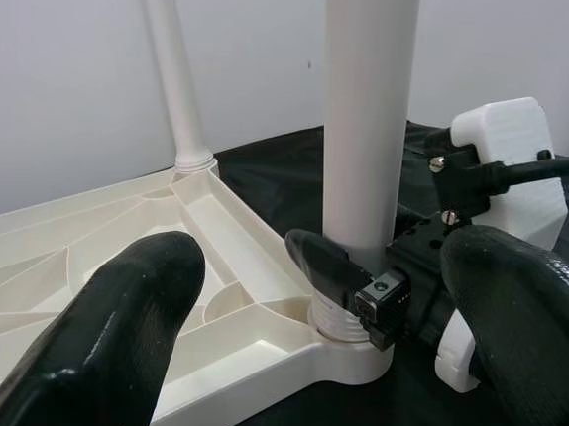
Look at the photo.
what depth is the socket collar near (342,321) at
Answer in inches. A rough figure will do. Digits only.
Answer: 9
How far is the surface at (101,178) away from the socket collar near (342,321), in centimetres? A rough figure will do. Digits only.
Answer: 41
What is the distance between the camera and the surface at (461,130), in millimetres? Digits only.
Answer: 160
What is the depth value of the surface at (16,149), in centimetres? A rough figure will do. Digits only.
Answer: 46
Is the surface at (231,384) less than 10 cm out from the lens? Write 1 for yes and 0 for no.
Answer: 0
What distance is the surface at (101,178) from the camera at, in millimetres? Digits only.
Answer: 512
